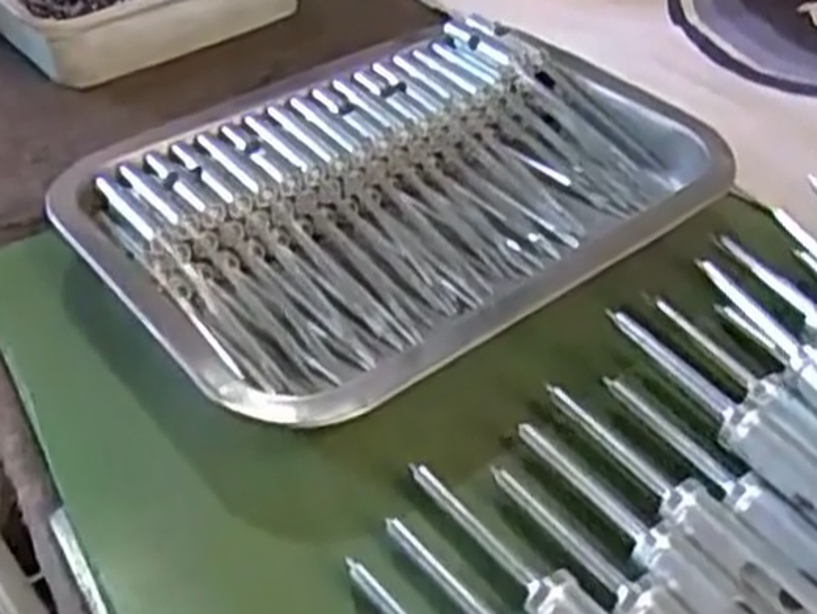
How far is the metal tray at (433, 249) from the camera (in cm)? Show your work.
Endpoints: (143, 327), (693, 119)
True size ≈ 25.5 cm
Apparent size = √((693 - 143)² + (327 - 119)²) = 588 px
Focal length ≈ 1060 px
Distance = focal length × true size / apparent size = 1060 × 25.5 / 588 = 46.0 cm
